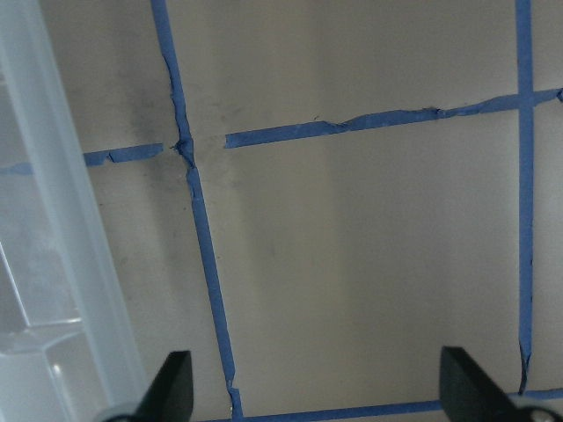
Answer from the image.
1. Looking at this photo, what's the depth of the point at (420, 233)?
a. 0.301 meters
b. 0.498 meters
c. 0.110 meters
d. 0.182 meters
a
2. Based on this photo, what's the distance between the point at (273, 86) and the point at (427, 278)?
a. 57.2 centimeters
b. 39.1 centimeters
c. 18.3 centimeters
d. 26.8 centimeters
c
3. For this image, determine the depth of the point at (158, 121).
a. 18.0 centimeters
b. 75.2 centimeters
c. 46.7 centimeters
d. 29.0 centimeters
d
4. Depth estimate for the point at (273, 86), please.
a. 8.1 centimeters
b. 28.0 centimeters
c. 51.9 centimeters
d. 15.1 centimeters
b
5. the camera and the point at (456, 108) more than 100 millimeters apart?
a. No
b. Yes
b
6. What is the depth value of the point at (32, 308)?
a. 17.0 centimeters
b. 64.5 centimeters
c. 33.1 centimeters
c
